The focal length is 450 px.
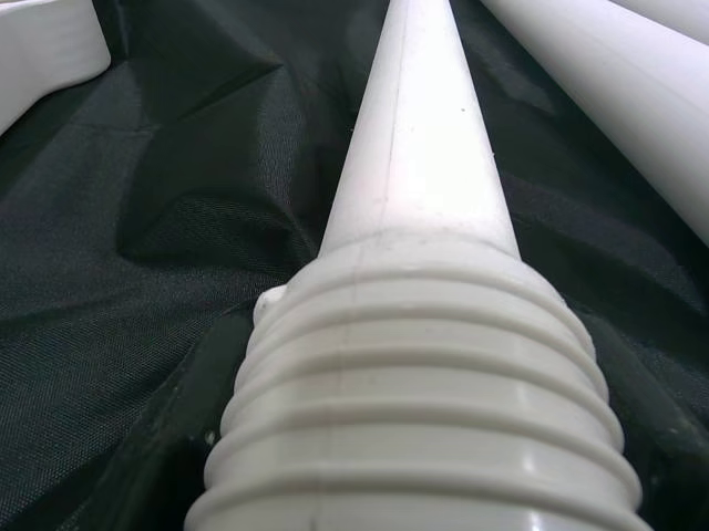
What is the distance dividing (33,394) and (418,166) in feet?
0.308

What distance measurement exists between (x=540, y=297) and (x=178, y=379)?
0.175 feet

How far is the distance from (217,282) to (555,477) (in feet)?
0.290

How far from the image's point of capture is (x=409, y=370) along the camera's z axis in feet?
0.176

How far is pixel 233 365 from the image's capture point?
0.069 m

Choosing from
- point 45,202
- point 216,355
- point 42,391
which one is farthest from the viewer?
point 45,202

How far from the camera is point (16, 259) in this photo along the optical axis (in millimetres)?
122

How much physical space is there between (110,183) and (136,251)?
41 millimetres

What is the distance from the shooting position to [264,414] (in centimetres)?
5.6

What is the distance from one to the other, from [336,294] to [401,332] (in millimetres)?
11

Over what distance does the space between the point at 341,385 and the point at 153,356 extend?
0.065m

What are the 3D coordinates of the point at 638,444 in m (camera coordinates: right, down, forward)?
(0.040, 0.026, 0.062)

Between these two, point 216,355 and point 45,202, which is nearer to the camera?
point 216,355

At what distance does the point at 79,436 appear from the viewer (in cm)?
9.1

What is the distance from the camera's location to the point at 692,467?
58 mm

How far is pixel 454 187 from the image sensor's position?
8.1 centimetres

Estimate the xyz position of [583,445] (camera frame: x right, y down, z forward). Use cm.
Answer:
(2.6, 2.1, 5.1)

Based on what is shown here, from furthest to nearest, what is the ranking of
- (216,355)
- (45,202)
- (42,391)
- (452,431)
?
(45,202), (42,391), (216,355), (452,431)

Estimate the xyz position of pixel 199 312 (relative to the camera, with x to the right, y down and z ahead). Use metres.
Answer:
(-0.037, 0.013, 0.108)

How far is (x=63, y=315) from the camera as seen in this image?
109 millimetres

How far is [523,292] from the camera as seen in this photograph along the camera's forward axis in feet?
0.201

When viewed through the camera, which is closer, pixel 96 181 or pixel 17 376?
pixel 17 376

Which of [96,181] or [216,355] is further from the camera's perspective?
[96,181]
